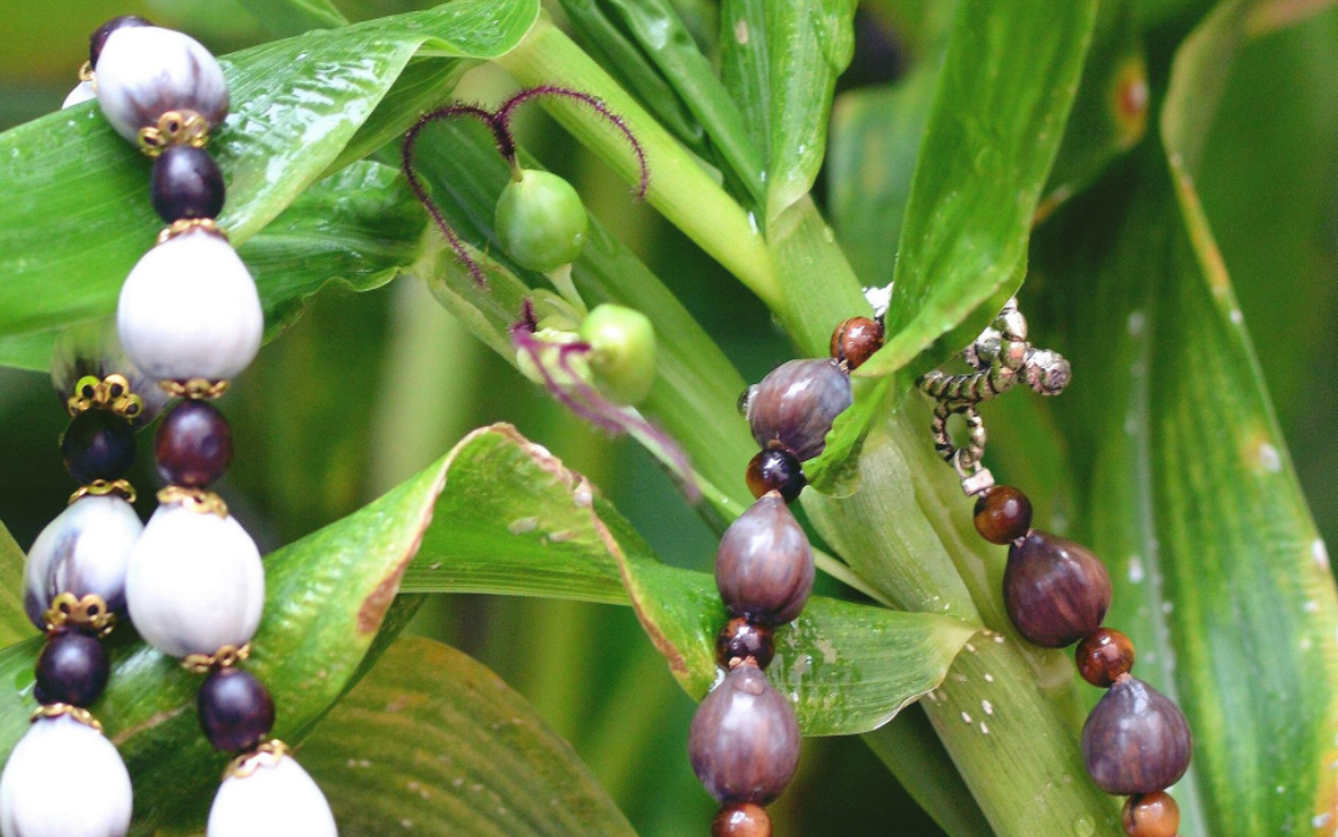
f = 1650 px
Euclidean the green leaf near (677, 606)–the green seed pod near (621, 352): 2.1 cm
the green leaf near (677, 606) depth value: 11.9 cm
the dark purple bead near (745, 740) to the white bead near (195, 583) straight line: 3.9 cm
